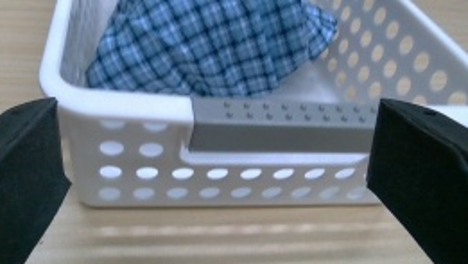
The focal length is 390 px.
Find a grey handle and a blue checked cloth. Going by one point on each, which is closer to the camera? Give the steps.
Grey handle: pixel (253, 124), depth ≈ 11.7 cm
Blue checked cloth: pixel (216, 29), depth ≈ 18.1 cm
Compare the depths: 11.7 < 18.1
Closer: grey handle
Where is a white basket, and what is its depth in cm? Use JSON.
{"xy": [162, 149], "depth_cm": 14.1}
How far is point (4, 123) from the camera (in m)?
0.08
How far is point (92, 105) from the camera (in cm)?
11.3
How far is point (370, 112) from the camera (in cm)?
12.9
